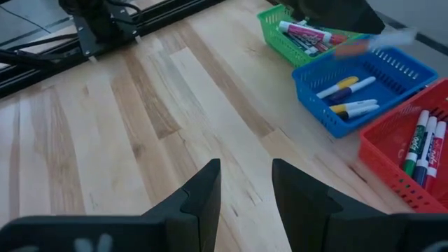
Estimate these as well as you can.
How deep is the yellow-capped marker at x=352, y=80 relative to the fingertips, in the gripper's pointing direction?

26.8 cm.

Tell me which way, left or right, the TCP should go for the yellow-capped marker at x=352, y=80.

Right.

